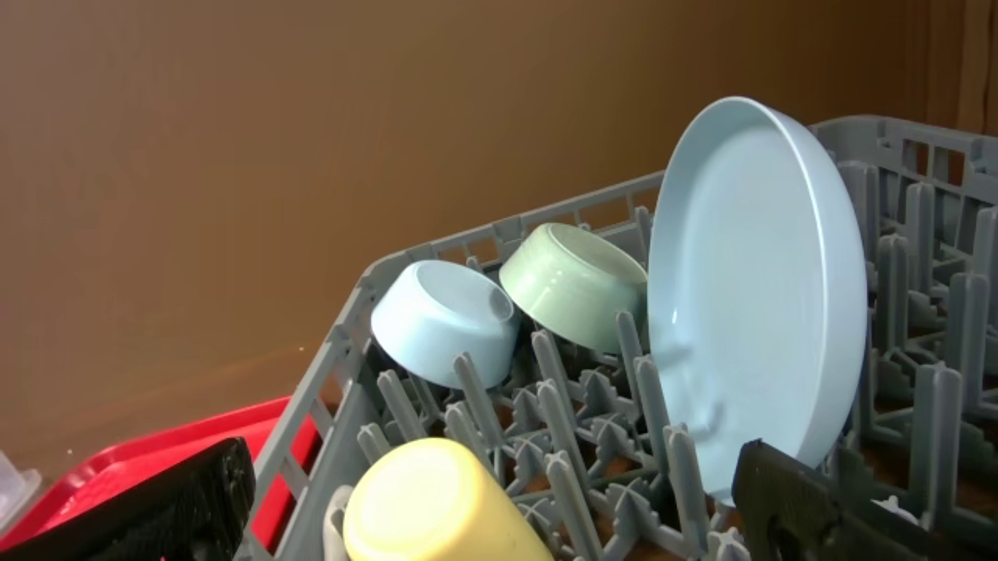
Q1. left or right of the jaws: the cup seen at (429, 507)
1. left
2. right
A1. 1

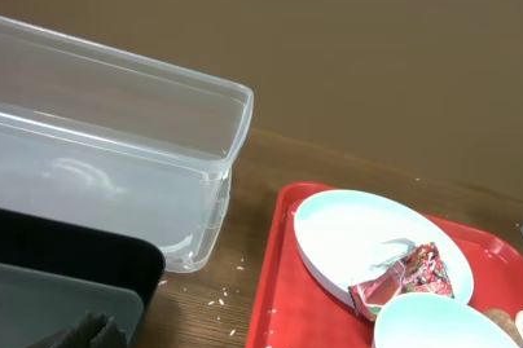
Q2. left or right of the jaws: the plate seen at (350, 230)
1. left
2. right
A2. 2

